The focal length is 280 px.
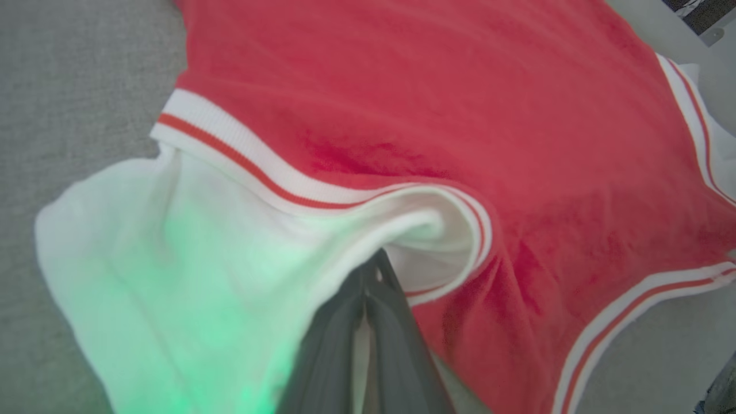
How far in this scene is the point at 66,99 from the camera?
3.94 inches

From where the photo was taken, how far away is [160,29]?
0.122 metres

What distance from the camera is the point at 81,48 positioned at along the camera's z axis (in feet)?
0.358

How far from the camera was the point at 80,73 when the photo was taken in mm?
105

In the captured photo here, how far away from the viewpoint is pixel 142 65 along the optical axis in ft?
0.370

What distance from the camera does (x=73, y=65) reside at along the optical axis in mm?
105

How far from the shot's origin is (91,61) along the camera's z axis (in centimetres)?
10.8

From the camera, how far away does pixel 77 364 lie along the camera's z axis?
0.079 meters

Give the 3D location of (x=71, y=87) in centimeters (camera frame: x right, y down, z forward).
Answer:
(-11.6, -5.2, 10.2)

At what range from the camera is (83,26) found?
0.113 m
